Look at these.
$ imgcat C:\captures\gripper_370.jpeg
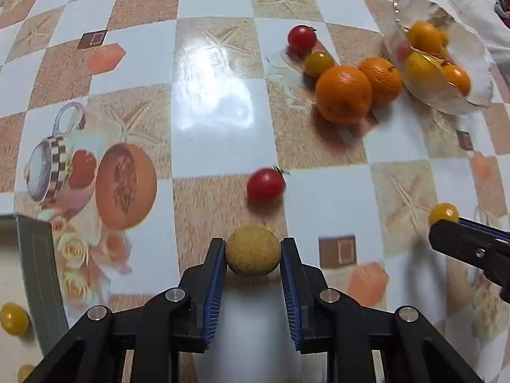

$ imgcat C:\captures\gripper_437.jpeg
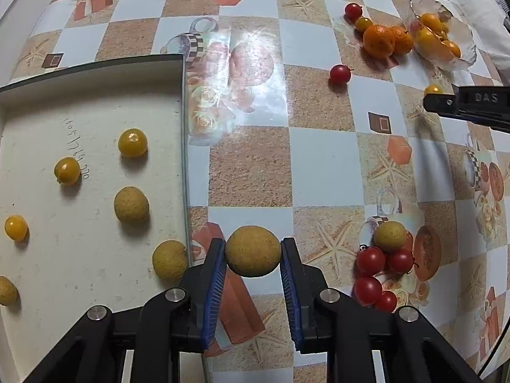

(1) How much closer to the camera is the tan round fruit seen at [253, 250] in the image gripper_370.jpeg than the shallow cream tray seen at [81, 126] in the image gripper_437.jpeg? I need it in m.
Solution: 0.078
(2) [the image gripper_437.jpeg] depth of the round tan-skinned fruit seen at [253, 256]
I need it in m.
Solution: 0.107
